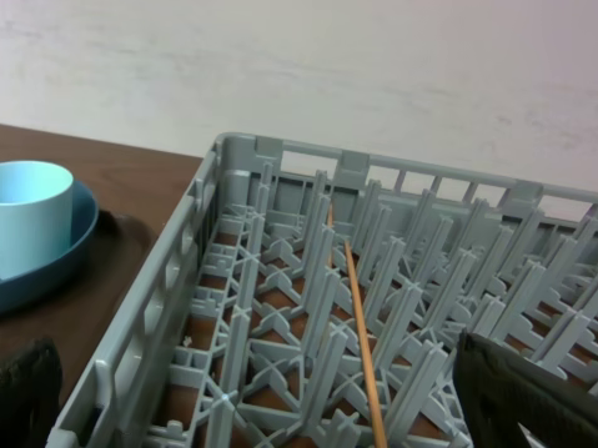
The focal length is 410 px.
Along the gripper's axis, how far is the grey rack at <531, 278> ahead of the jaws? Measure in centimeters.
Roughly 19.7 cm ahead of the tips.

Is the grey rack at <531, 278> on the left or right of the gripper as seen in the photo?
Right for the grey rack at <531, 278>.

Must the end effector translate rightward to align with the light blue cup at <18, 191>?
nope

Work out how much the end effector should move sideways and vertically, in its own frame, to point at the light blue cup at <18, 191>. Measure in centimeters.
It's 19.4 cm to the left and 4.5 cm down.

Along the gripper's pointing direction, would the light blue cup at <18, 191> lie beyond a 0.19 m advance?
yep

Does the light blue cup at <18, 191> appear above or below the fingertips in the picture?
In the picture, the light blue cup at <18, 191> is above the fingertips.

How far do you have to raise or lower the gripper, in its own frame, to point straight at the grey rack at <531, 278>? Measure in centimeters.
The up/down move of the end effector in its own frame that lines it up with the grey rack at <531, 278> is 10.0 cm down.

